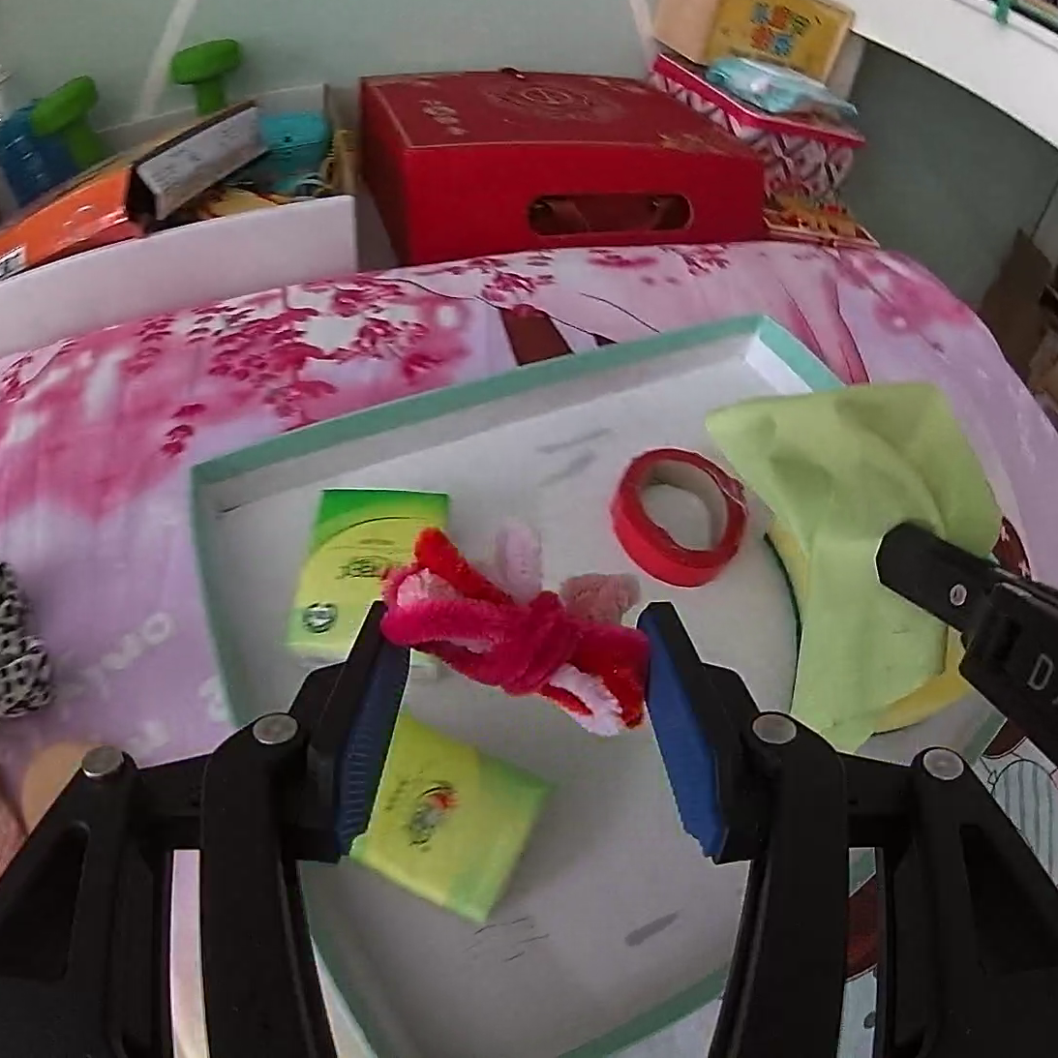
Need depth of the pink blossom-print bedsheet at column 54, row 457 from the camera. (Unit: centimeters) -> 23.0 cm
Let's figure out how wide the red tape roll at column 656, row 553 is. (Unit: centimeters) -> 5.3 cm
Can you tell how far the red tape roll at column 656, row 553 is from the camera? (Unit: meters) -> 0.219 m
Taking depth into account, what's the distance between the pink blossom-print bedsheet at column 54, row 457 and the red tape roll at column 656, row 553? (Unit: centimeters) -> 28.5 cm
